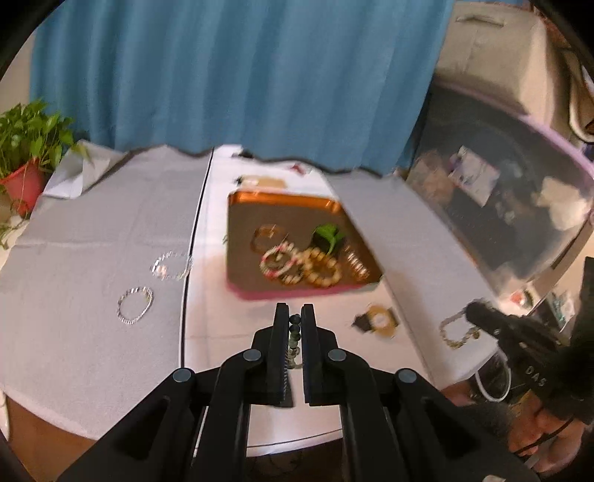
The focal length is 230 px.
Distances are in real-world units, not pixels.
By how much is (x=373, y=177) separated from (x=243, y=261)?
0.586 meters

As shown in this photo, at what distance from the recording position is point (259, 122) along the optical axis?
0.535 m

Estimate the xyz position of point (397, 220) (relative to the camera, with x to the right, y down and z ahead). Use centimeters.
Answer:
(26.6, -8.3, 55.1)

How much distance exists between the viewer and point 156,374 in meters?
0.197

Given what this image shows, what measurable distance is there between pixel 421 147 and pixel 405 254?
0.490 meters

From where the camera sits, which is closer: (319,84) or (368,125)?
(319,84)

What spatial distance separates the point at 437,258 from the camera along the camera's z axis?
0.468 m

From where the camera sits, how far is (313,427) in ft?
0.640

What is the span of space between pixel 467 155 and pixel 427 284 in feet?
1.376

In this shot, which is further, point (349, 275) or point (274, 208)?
point (274, 208)

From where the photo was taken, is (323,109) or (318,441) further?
(323,109)

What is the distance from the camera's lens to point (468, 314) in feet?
0.511

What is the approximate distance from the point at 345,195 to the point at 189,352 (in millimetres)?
511

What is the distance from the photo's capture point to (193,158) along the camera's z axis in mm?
564

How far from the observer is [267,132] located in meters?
0.540

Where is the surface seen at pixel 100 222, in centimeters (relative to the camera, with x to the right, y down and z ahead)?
(-38.7, -5.8, 32.8)

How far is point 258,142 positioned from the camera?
1.860ft

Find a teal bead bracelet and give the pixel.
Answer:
(296, 336)
